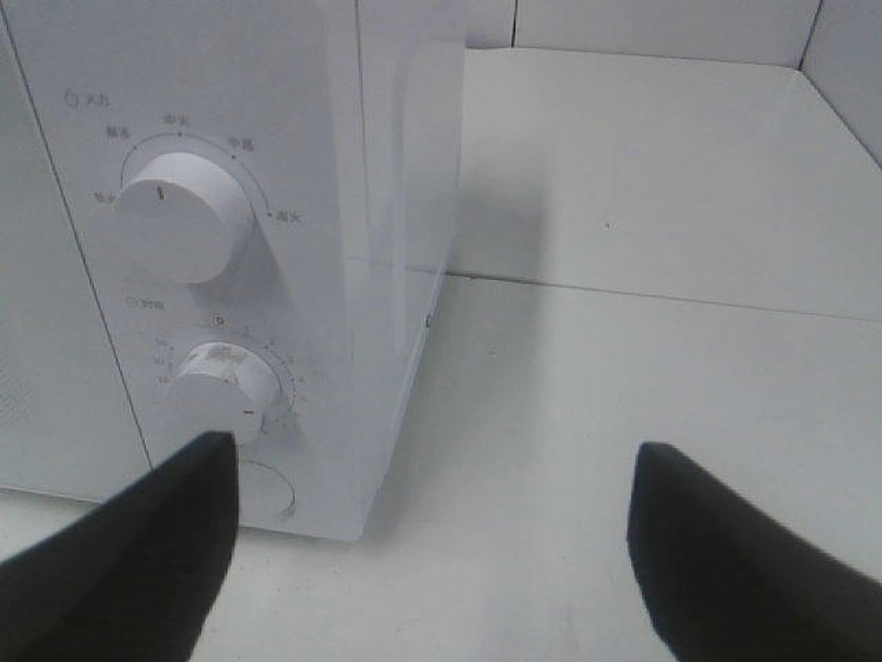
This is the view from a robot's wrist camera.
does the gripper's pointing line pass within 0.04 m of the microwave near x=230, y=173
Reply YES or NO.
NO
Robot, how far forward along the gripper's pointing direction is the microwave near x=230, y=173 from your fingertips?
0.111 m
